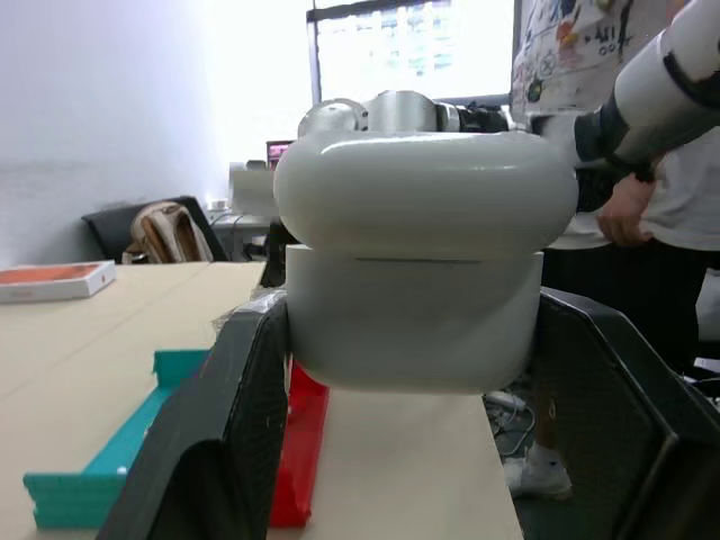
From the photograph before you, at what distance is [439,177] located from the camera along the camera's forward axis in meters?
0.069

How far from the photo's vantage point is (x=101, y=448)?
0.312 m

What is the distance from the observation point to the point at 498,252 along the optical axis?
76mm

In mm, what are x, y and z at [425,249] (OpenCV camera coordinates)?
(13, -4, 76)

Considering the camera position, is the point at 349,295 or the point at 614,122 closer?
the point at 349,295

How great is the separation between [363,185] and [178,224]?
124.8 centimetres

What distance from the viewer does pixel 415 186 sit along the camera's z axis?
6.9 centimetres

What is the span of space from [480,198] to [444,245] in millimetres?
10

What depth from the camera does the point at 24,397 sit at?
15.38 inches

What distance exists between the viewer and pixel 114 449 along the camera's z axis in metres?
0.304

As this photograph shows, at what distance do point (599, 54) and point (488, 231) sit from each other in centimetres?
98.3

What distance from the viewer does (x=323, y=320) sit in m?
0.088

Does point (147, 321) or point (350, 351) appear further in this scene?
point (147, 321)

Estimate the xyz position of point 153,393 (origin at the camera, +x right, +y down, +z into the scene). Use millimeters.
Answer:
(-168, 102, 375)

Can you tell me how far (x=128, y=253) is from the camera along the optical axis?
1.100 meters

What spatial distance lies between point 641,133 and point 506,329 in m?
0.307

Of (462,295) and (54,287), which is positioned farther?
(54,287)
